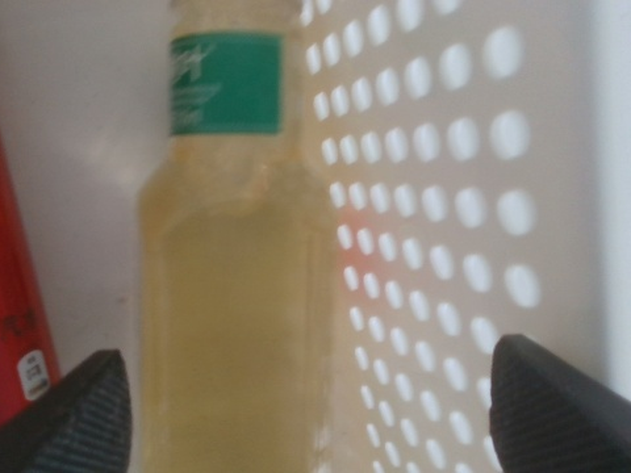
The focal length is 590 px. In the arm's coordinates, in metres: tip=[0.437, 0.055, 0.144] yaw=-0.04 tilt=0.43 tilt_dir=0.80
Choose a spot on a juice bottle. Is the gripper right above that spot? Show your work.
Juice bottle: pixel (230, 264)
Spot straight below the gripper: (274, 354)
Offset right in the image ≈ -0.010 m
Offset up in the image ≈ 0.023 m
Image right, in the arm's axes = (cos(yaw), sin(yaw)) = (cos(-0.04), sin(-0.04)) = (0.999, -0.040)
Image up, in the arm's axes = (-sin(yaw), cos(yaw)) = (0.040, 0.999)
Move = offset right * image right + offset up * image up = -0.010 * (0.999, -0.040) + 0.023 * (0.040, 0.999) = (-0.009, 0.023) m
Goal = tip + move = (0.437, 0.055) + (-0.009, 0.023) = (0.428, 0.078) m
Length of the move = sqrt((-0.009)^2 + 0.023^2) = 0.025 m
Lined up (within 0.02 m)? 0.025 >= 0.02, so no
